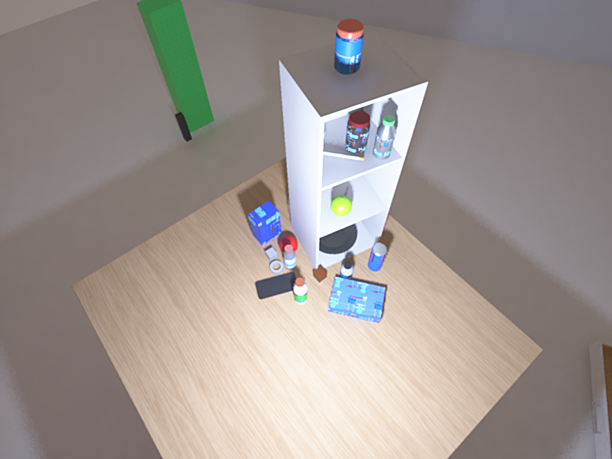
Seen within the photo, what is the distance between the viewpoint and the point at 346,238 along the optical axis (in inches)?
59.65

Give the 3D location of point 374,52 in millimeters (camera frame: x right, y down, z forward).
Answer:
(169, -436, 937)

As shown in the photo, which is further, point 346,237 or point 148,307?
point 346,237

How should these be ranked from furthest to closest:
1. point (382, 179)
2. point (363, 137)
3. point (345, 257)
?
point (345, 257) → point (382, 179) → point (363, 137)

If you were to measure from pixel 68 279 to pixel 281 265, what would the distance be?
1794 millimetres

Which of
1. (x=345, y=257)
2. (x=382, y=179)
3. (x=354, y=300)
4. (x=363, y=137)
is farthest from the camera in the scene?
(x=345, y=257)

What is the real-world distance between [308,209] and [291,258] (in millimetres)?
261

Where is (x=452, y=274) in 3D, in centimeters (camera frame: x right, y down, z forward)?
(55.5, 17.0, 144.1)

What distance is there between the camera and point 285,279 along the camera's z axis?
1.426m

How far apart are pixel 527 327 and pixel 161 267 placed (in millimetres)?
2104

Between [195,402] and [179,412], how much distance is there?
0.178 ft

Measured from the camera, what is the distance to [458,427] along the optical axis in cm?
116.6

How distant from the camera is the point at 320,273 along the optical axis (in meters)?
1.405

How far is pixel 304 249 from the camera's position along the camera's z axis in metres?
1.493

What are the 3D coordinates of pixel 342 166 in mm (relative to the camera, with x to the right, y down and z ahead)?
(102, -177, 1068)

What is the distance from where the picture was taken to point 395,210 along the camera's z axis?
2.747 meters

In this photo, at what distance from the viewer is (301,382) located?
124.0cm

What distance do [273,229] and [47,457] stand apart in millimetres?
1734

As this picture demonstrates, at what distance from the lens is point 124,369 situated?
1.265 metres

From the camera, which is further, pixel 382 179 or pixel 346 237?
pixel 346 237

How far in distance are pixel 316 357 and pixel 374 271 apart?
389mm

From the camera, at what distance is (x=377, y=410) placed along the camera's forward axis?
3.915 ft
